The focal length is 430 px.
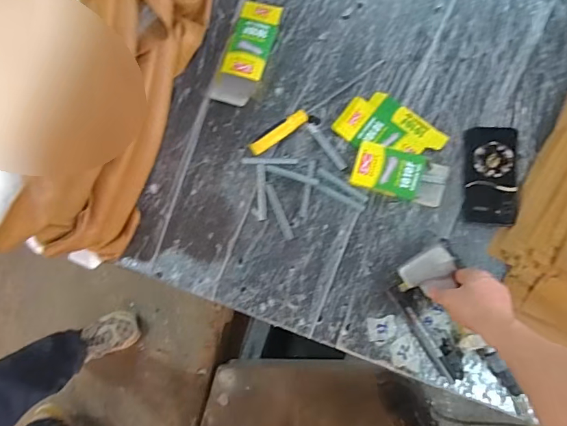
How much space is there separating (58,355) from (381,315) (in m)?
0.85

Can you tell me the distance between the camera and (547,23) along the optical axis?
29.61 inches

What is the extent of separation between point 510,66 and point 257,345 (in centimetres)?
104.2

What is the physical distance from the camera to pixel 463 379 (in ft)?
2.32

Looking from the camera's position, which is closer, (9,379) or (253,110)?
(253,110)

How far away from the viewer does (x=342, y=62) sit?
2.596ft

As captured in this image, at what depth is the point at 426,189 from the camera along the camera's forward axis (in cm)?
74.0

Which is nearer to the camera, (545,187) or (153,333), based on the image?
(545,187)

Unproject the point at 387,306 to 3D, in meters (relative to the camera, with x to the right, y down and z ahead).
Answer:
(0.177, 0.159, 0.741)

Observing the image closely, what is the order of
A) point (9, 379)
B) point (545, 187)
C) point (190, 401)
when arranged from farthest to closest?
point (190, 401), point (9, 379), point (545, 187)

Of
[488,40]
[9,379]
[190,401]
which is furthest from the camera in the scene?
[190,401]

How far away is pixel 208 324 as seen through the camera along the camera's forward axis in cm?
135.9

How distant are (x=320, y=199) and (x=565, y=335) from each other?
448 mm

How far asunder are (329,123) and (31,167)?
49.3 centimetres

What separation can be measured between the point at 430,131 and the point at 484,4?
9.78 inches

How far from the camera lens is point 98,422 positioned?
1.36 m

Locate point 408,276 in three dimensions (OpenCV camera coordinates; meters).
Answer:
(0.200, 0.101, 0.698)

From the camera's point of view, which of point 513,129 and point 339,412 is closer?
point 513,129

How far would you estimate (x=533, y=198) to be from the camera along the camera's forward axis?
0.70 metres

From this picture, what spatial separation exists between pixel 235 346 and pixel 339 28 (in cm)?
101.3

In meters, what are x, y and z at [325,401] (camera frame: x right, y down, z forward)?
(0.115, 0.519, 1.193)

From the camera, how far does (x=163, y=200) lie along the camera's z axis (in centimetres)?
80.5

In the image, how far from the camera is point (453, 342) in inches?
27.81
